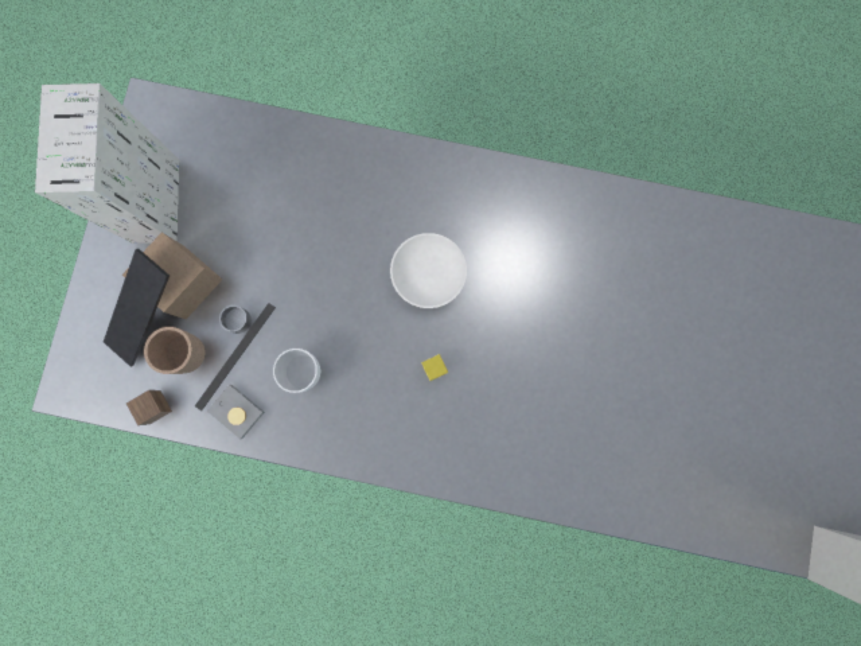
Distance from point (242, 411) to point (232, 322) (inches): 5.4
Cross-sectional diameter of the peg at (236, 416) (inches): 1.0
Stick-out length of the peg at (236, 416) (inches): 0.3
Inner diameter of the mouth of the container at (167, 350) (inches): 2.3
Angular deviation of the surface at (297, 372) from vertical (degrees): 90
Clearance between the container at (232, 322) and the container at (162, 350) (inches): 1.6
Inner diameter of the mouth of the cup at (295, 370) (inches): 2.3
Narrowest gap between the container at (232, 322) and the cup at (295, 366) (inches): 3.1
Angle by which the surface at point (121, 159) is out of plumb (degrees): 0
